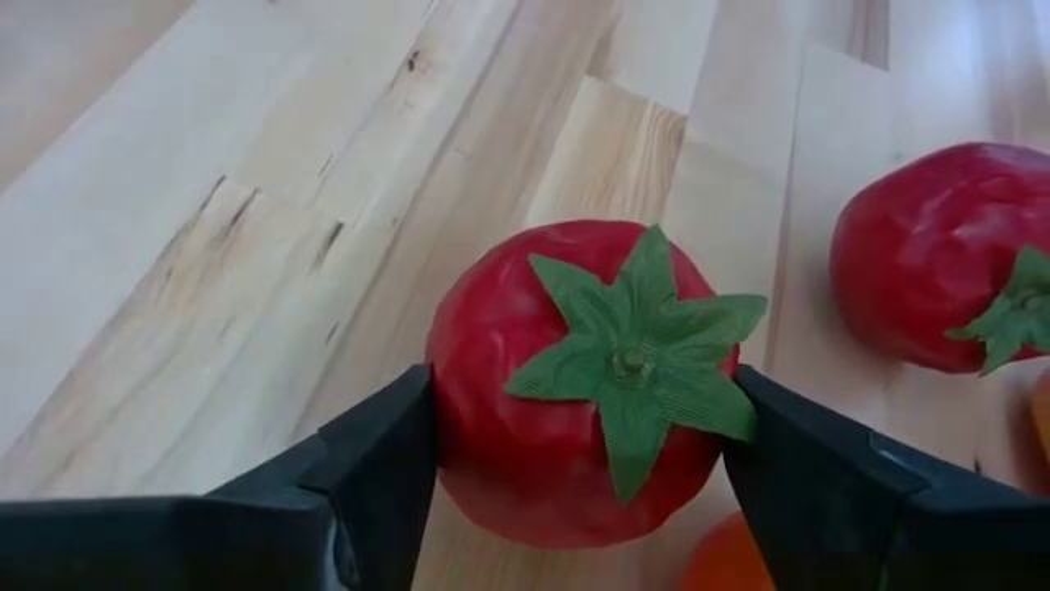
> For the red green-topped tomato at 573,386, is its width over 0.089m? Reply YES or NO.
NO
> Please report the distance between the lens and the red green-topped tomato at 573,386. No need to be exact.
Roughly 3in.
